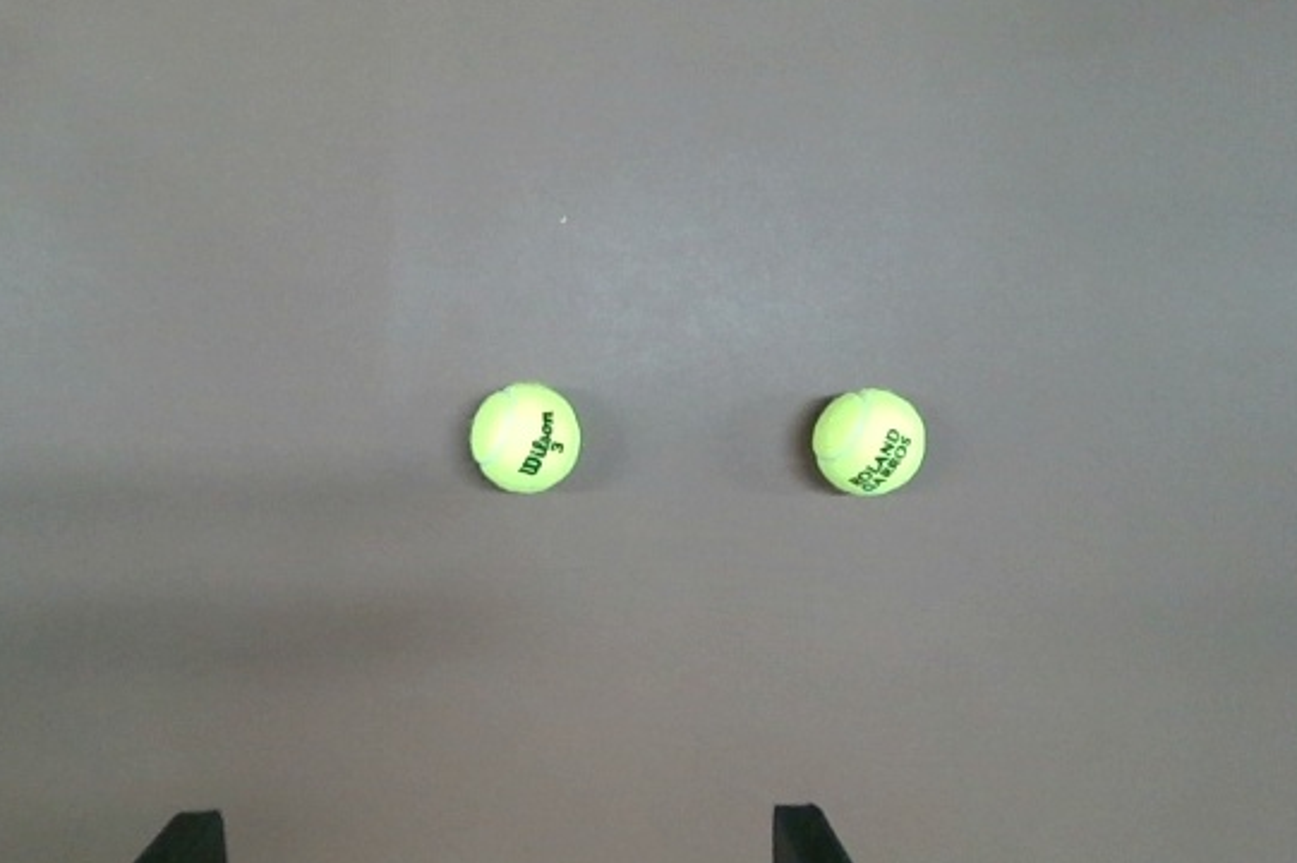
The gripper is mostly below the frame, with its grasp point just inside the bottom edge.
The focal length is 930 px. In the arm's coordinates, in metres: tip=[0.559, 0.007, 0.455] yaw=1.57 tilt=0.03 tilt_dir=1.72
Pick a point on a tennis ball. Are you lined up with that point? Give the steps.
Tennis ball: pixel (526, 439)
Going straight down, the gripper lands at: (519, 499)
Offset right in the image ≈ 0.006 m
Offset up in the image ≈ 0.043 m
Image right, in the arm's axes = (cos(yaw), sin(yaw)) = (cos(1.57), sin(1.57)) = (0.001, 1.000)
Image up, in the arm's axes = (-sin(yaw), cos(yaw)) = (-1.000, 0.001)
Move = offset right * image right + offset up * image up = 0.006 * (0.001, 1.000) + 0.043 * (-1.000, 0.001) = (-0.043, 0.006) m
Target = tip + move = (0.559, 0.007) + (-0.043, 0.006) = (0.516, 0.013) m
Length of the move = sqrt((-0.043)^2 + 0.006^2) = 0.043 m
Lined up (within 0.02 m)? 0.043 >= 0.02, so no
